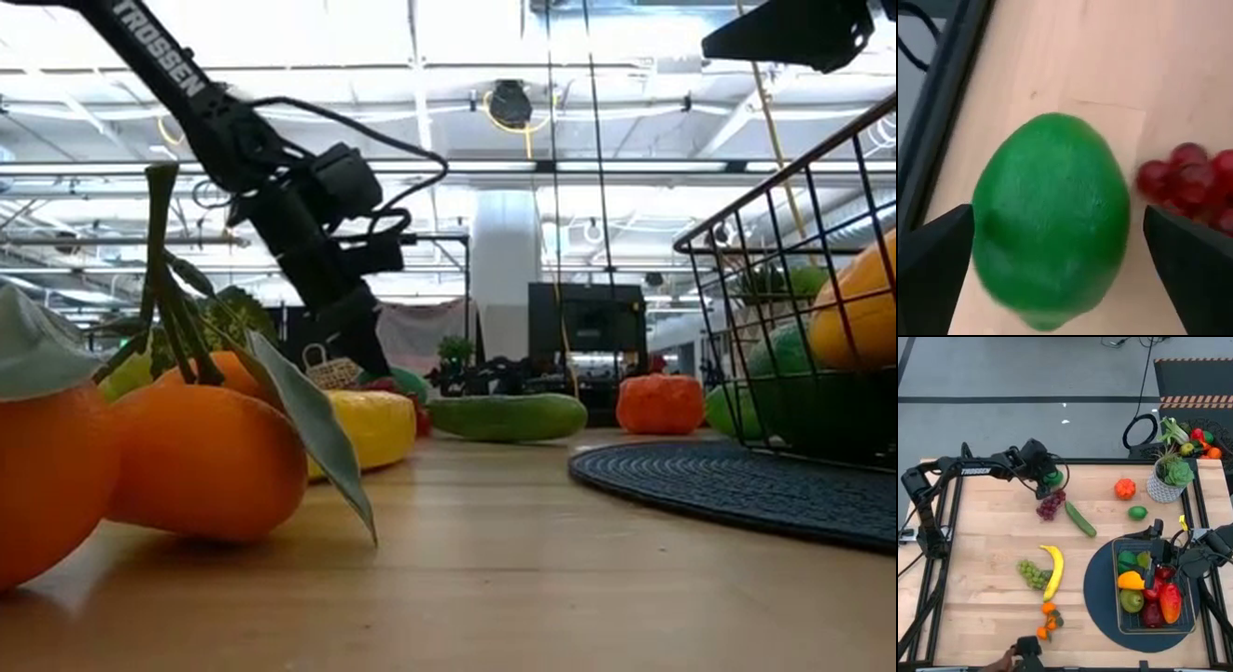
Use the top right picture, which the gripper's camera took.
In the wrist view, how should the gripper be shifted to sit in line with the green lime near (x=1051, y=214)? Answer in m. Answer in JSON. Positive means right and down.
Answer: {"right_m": -0.004, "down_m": -0.009}
